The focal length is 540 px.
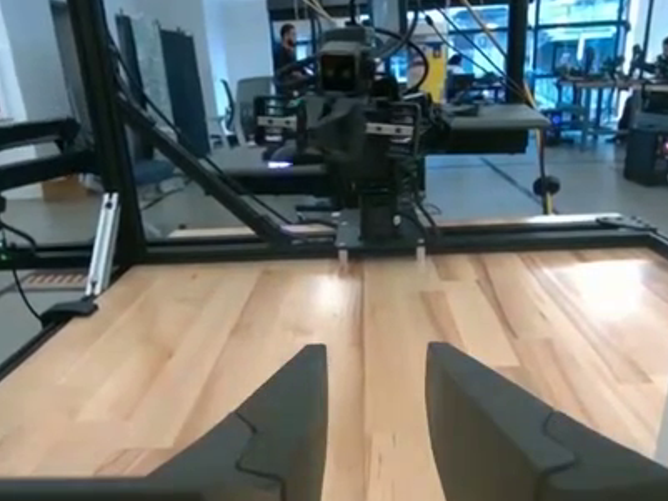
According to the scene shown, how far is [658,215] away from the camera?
3.83 m

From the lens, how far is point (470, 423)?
7.9cm

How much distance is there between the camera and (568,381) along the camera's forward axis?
17.30 inches

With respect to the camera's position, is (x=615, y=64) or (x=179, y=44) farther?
(x=179, y=44)

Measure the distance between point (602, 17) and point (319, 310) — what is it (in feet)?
16.52

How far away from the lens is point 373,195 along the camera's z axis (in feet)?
2.46

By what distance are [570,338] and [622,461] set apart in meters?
0.49

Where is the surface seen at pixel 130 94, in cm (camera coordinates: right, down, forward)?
(-27.4, -21.1, 73.3)

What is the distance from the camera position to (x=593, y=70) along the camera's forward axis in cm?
473.6

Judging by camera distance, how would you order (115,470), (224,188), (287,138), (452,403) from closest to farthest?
(452,403) < (115,470) < (287,138) < (224,188)

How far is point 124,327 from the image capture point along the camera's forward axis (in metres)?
0.58

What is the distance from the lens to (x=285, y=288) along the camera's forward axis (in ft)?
2.19

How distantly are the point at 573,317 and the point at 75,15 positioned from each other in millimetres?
680

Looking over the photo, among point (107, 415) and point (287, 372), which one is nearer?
point (287, 372)

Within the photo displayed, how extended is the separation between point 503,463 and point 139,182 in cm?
78.4

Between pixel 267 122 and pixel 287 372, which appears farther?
pixel 267 122

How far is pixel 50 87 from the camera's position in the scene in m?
4.92

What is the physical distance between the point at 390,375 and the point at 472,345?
0.09m

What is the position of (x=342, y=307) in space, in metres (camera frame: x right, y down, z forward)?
(0.009, 0.064, 0.603)

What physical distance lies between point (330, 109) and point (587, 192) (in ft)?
14.86

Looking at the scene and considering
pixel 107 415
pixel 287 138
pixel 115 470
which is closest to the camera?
pixel 115 470

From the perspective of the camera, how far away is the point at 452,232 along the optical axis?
0.81 m

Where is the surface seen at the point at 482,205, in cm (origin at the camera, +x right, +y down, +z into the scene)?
(97.4, -29.3, 358.4)
